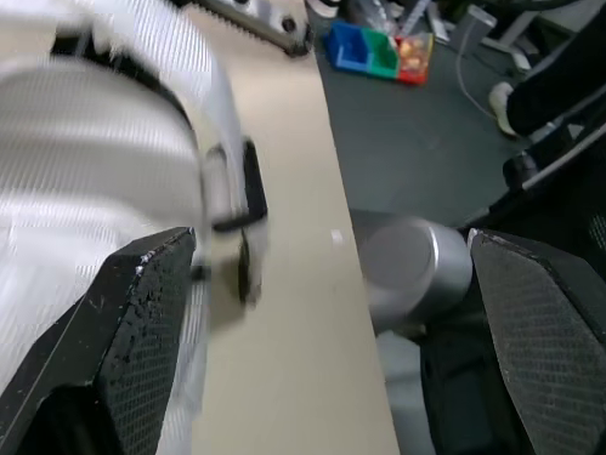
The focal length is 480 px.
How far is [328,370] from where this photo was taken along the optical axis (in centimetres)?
18.5

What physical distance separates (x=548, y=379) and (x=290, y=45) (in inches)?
5.36

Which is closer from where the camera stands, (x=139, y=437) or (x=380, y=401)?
(x=139, y=437)

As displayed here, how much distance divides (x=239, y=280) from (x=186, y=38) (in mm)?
99

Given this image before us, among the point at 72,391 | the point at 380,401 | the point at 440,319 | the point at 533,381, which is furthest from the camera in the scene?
the point at 440,319

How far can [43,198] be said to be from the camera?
0.110 metres

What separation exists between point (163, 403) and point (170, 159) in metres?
0.075

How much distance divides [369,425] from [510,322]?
0.107 m

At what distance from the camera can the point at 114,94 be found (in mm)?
132

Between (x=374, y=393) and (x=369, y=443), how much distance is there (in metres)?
0.018

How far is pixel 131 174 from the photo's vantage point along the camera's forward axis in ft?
0.416

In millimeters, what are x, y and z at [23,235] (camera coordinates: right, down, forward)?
(-60, 2, 101)

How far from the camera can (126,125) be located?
5.14 inches

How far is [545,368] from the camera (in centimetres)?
7.7

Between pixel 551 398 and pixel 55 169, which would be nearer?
pixel 551 398

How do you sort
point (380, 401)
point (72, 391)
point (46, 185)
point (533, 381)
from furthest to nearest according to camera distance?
point (380, 401) → point (46, 185) → point (533, 381) → point (72, 391)

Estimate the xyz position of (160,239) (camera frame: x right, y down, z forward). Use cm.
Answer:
(-2.7, 0.2, 9.1)

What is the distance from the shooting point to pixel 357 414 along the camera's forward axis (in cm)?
18.1

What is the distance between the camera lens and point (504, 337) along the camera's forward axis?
0.303 ft

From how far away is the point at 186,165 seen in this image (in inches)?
5.45

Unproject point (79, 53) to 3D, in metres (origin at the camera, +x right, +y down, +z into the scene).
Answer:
(-0.068, -0.053, 0.142)

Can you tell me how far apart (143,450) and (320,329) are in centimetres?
12.3

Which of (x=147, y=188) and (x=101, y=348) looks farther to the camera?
(x=147, y=188)
